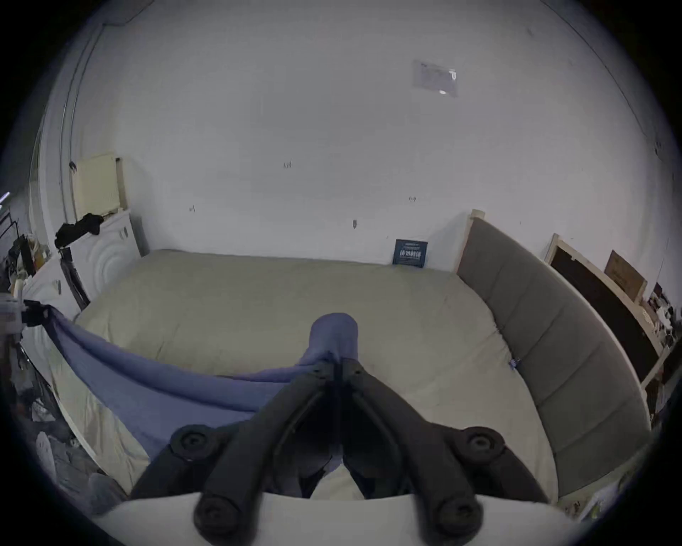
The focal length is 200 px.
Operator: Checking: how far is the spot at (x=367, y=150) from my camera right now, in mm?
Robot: The spot at (x=367, y=150) sits about 807 millimetres away.
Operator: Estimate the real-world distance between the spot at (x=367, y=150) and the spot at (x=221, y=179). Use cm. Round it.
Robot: Just about 77 centimetres.
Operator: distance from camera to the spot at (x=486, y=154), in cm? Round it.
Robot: About 73 centimetres.
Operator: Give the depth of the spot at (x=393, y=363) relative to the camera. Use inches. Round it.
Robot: 20 inches or so.
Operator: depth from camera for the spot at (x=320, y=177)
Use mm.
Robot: It's 883 millimetres away.
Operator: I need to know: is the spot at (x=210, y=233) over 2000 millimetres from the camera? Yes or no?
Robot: no
